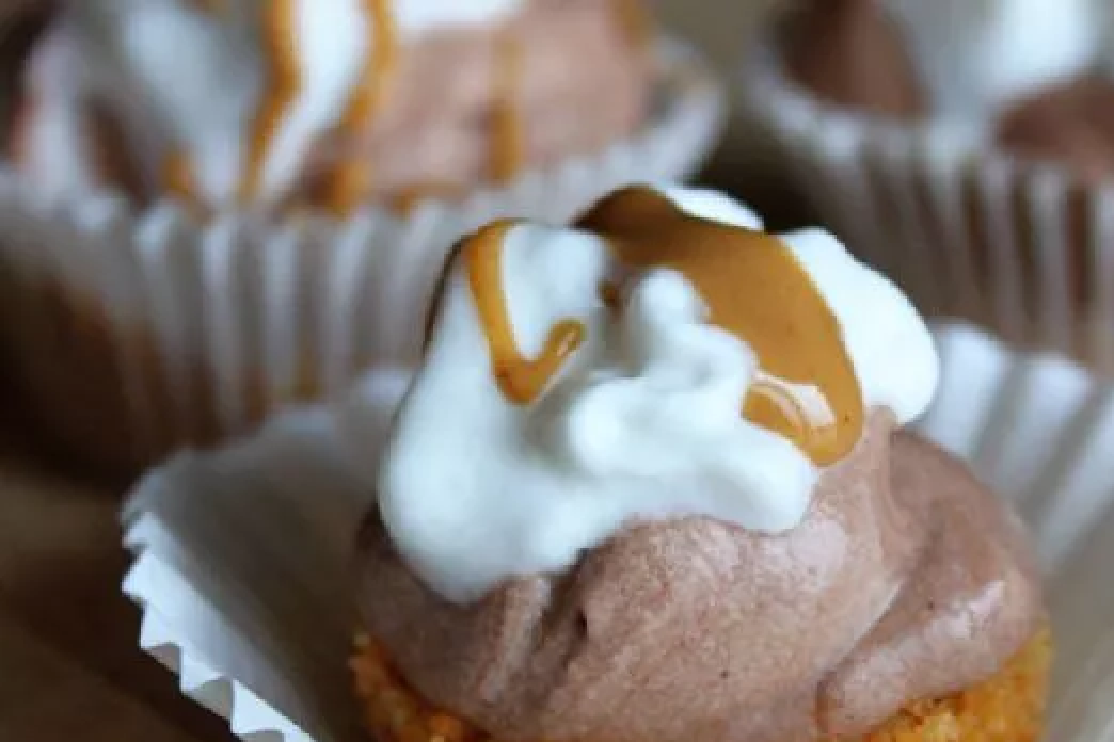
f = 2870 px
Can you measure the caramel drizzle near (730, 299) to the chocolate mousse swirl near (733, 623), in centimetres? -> approximately 2.4 cm
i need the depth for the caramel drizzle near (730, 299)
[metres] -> approximately 0.215 m
